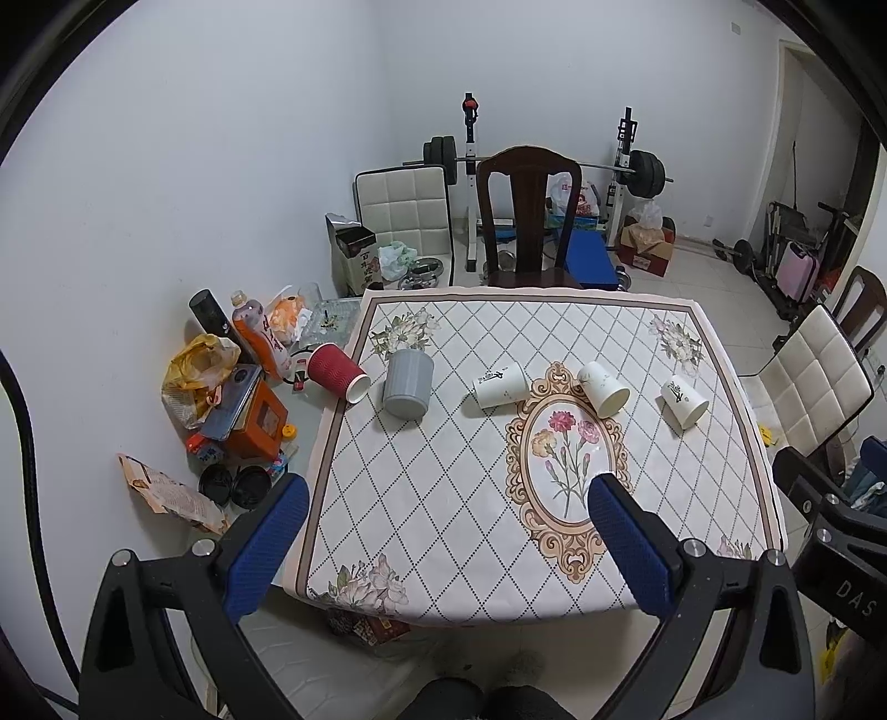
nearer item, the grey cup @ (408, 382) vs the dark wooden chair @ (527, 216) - The grey cup
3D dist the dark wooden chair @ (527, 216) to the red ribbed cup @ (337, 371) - 100.6 cm
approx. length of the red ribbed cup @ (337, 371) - 12.7 cm
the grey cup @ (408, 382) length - 12.5 cm
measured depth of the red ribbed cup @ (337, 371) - 59.2 cm
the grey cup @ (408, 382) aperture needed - 8.0 cm
